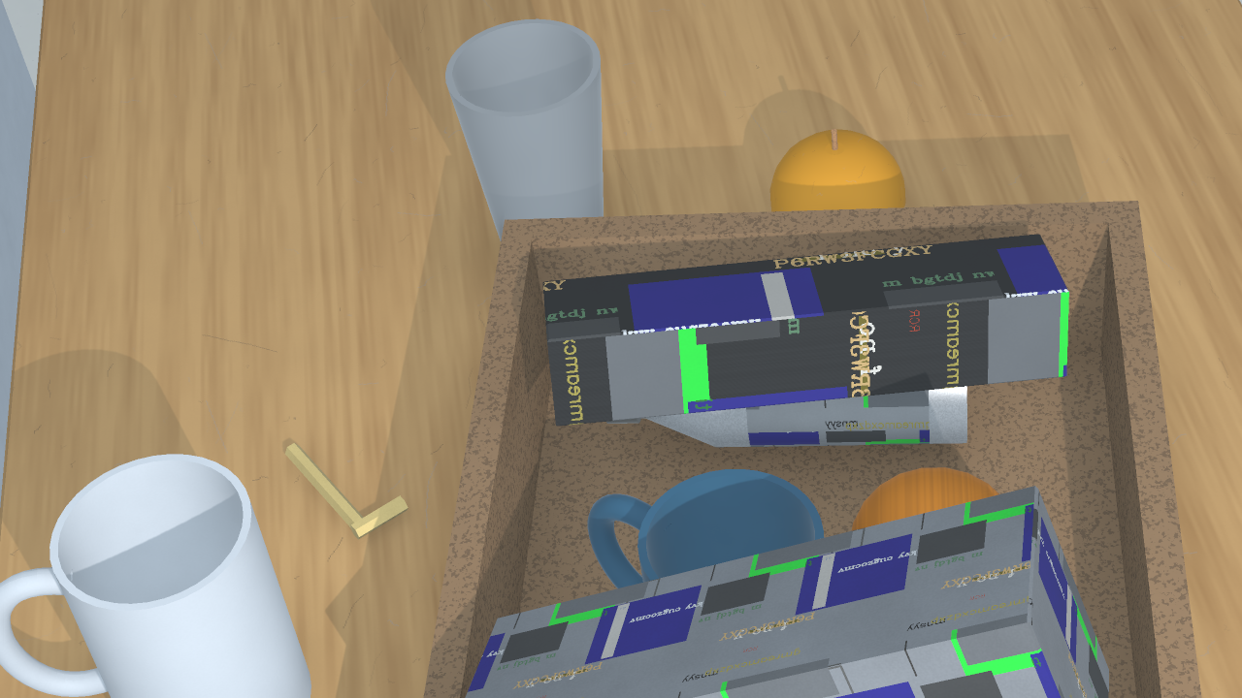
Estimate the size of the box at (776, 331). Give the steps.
Physical size ≈ 19.6 cm
Endpoints: (548, 354), (1068, 303)
Size in pixels = √((1068 − 548)² + (354 − 303)²) = 522 px
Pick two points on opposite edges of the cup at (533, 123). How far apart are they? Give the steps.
Physical size ≈ 6.0 cm
Endpoints: (465, 139), (601, 109)
Size in pixels = √((601 − 465)² + (139 − 109)²) = 139 px
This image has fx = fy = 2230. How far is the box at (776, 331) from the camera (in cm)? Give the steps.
Depth = focal length × physical size ÷ size in pixels = 2230 × 19.6 ÷ 522 = 83.7 cm
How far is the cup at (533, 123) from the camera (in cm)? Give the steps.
Depth = focal length × physical size ÷ size in pixels = 2230 × 6.0 ÷ 139 = 96.3 cm
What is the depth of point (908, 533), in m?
0.700
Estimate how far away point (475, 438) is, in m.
0.848
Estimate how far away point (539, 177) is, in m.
0.971
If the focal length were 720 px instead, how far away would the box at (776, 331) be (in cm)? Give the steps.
Depth = focal length × physical size ÷ size in pixels = 720 × 19.6 ÷ 522 = 27.0 cm
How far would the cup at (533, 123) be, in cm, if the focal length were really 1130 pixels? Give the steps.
Depth = focal length × physical size ÷ size in pixels = 1130 × 6.0 ÷ 139 = 48.8 cm
